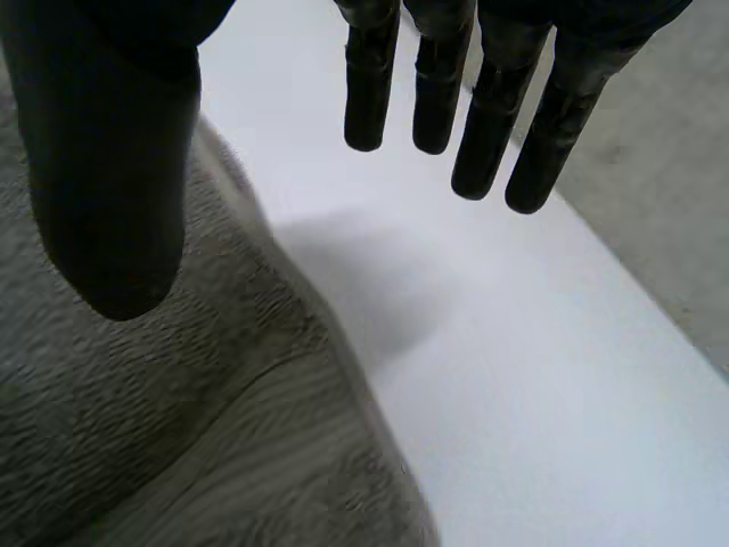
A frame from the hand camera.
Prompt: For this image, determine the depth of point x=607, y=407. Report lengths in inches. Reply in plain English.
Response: Point x=607, y=407 sits 13.5 inches from the camera.

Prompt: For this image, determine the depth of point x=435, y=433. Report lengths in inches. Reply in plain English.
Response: Point x=435, y=433 sits 10.0 inches from the camera.

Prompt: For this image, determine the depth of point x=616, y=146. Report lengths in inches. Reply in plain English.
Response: Point x=616, y=146 sits 19.9 inches from the camera.

